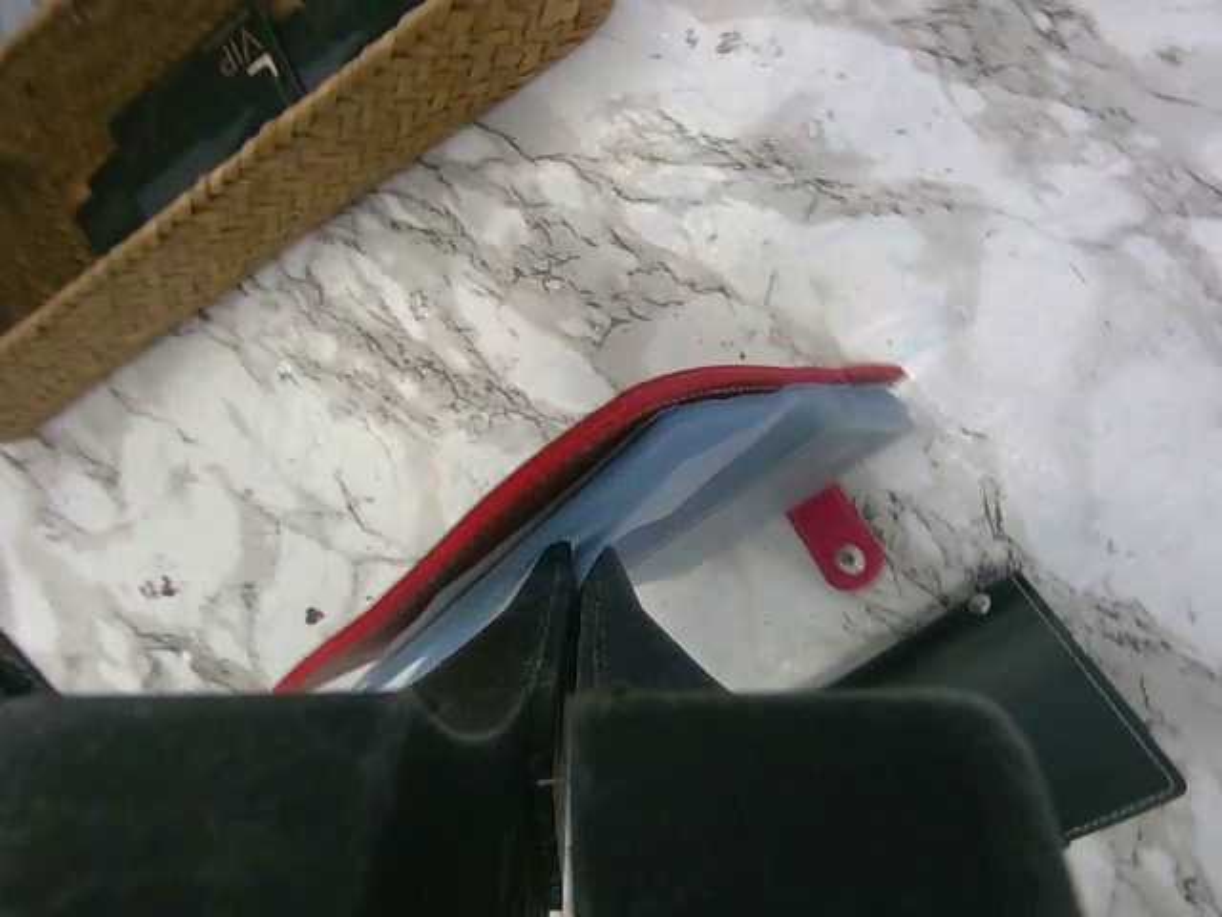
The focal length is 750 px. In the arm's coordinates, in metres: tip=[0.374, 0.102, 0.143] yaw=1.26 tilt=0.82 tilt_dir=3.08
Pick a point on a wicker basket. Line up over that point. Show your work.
Wicker basket: at (79, 310)
Where the gripper would land: (696, 490)
Offset right in the picture ≈ -0.215 m
Offset up in the picture ≈ 0.070 m
Picture right, in the arm's axes = (cos(yaw), sin(yaw)) = (cos(1.26), sin(1.26)) = (0.306, 0.952)
Picture up, in the arm's axes = (-sin(yaw), cos(yaw)) = (-0.952, 0.306)
Move = offset right · picture right + offset up · picture up = -0.215 · (0.306, 0.952) + 0.070 · (-0.952, 0.306) = (-0.132, -0.183) m
Target = tip + move = (0.374, 0.102) + (-0.132, -0.183) = (0.242, -0.081) m
Distance to move = √((-0.132)² + (-0.183)²) = 0.226 m
Lined up before moving (within 0.02 m)? 0.226 ≥ 0.02, so no
